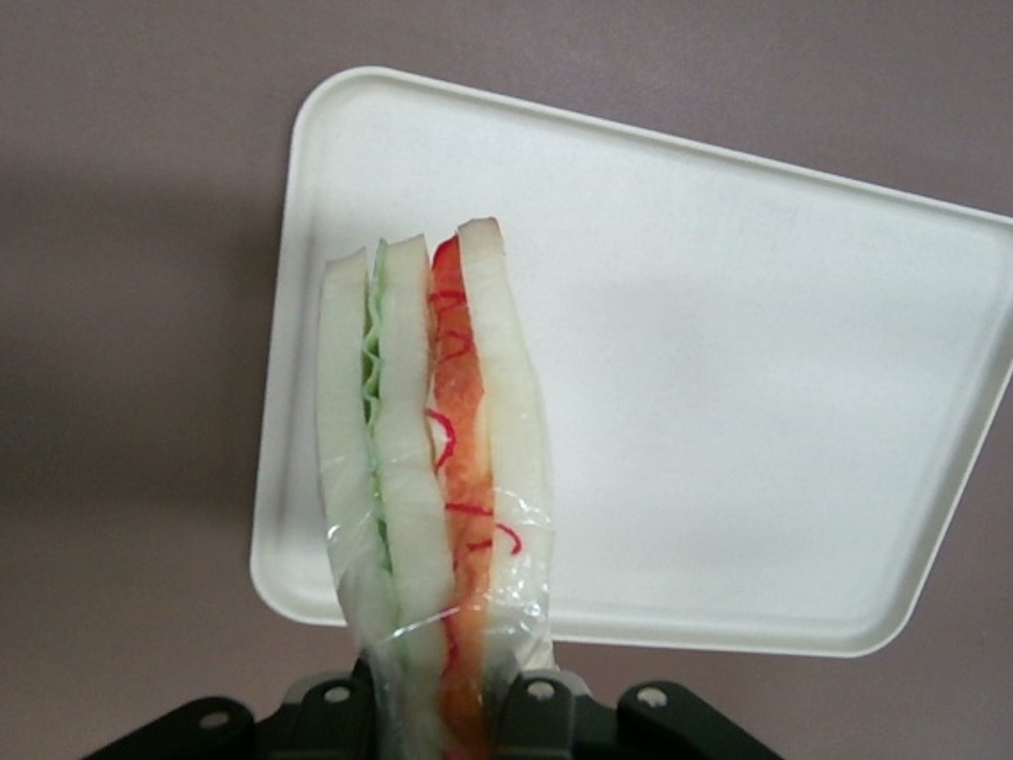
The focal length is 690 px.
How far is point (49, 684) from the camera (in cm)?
35.1
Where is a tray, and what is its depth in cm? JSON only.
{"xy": [774, 346], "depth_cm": 35.9}
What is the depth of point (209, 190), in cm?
29.5
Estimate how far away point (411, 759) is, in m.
0.119
